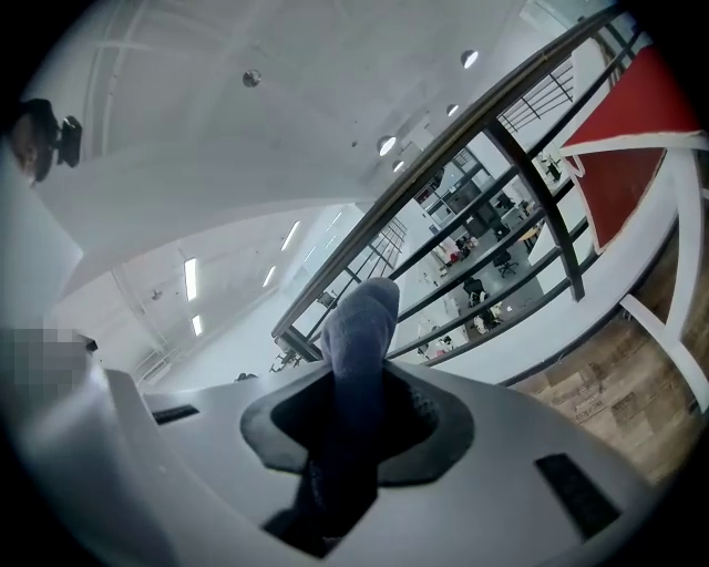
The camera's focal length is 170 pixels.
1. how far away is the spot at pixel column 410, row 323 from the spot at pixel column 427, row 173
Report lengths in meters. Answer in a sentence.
The straight-line distance between the spot at pixel column 427, row 173 and the spot at pixel column 410, row 323 is 2.08 m.
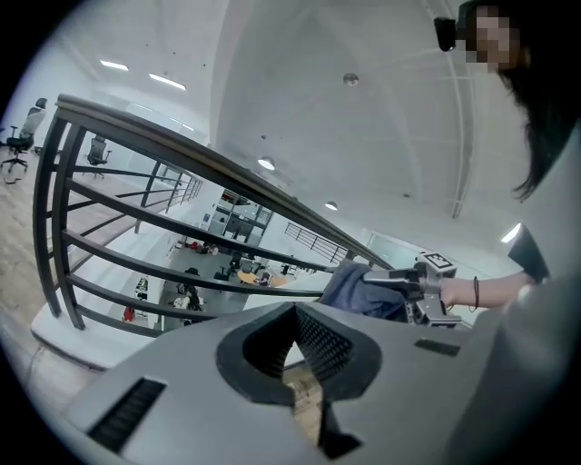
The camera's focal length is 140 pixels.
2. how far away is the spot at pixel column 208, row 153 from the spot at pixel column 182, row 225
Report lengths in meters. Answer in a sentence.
The straight-line distance between the spot at pixel column 182, row 225 and the spot at pixel column 208, row 153 is 0.26 m.
